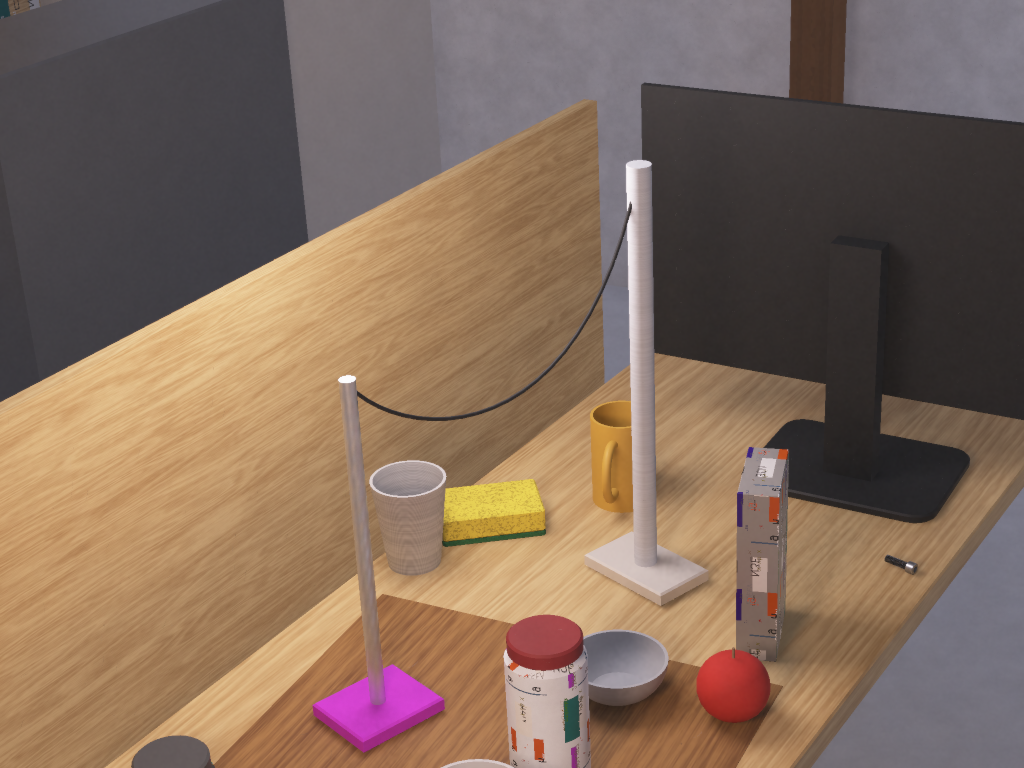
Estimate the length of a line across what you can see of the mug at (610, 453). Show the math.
True size ≈ 11.9 cm
Opposite edges: (610, 402), (612, 511)
Apparent size = √((612 - 610)² + (511 - 402)²) = 109 px
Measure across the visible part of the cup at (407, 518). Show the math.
True size ≈ 11.7 cm
Opposite edges: (407, 461), (407, 574)
Apparent size = 574 - 461 = 113 px
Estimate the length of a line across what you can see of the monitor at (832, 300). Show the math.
True size ≈ 43.0 cm
Opposite edges: (832, 102), (832, 506)
Apparent size = 506 - 102 = 404 px
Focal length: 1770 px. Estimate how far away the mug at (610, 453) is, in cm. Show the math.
Depth = focal length × true size / apparent size = 1770 × 11.9 / 109 = 193.2 cm
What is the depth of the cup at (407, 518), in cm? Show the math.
Depth = focal length × true size / apparent size = 1770 × 11.7 / 113 = 183.3 cm
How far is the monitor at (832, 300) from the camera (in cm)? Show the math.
Depth = focal length × true size / apparent size = 1770 × 43.0 / 404 = 188.4 cm
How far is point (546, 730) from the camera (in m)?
1.440
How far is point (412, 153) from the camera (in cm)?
357.7
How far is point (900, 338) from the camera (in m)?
1.877
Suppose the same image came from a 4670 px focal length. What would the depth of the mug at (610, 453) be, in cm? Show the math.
Depth = focal length × true size / apparent size = 4670 × 11.9 / 109 = 509.8 cm
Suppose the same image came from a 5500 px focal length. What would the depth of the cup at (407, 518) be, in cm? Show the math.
Depth = focal length × true size / apparent size = 5500 × 11.7 / 113 = 569.5 cm
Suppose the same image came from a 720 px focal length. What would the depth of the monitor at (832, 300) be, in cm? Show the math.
Depth = focal length × true size / apparent size = 720 × 43.0 / 404 = 76.6 cm
